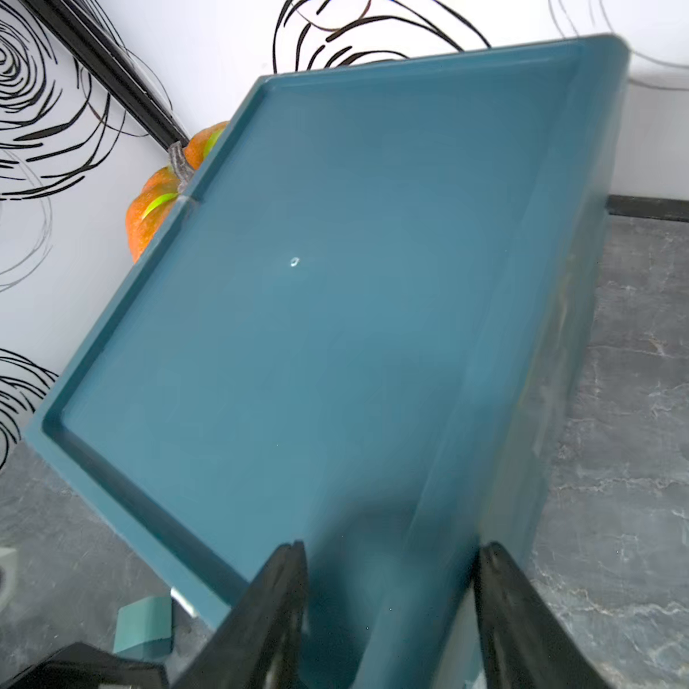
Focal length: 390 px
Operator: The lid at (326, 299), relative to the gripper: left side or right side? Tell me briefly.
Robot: From the hand's current position, the lid at (326, 299) is to the left.
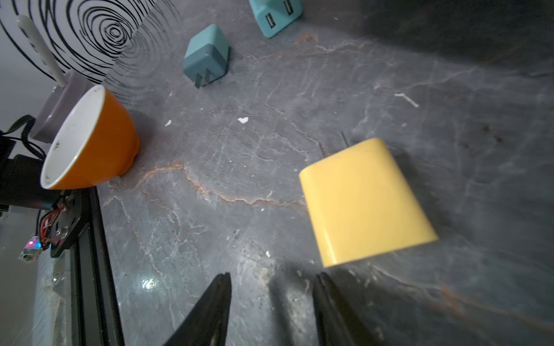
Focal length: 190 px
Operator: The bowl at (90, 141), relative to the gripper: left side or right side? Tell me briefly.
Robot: From the hand's current position, the bowl at (90, 141) is to the left.
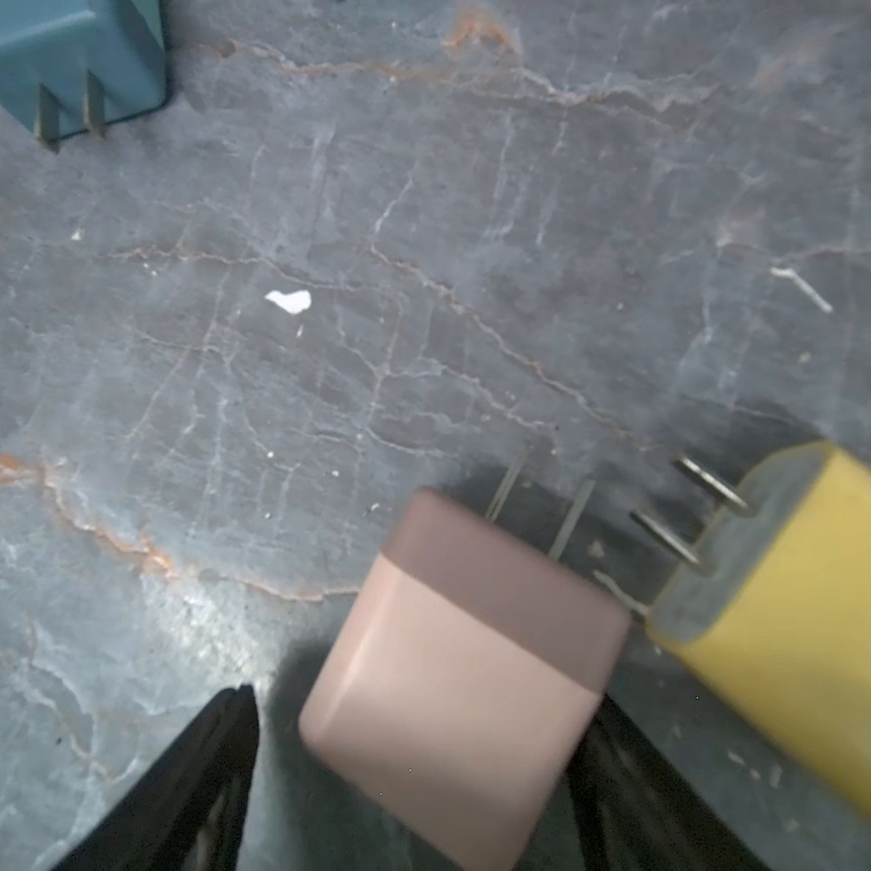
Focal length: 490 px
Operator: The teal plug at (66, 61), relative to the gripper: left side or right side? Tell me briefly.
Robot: From the hand's current position, the teal plug at (66, 61) is to the left.
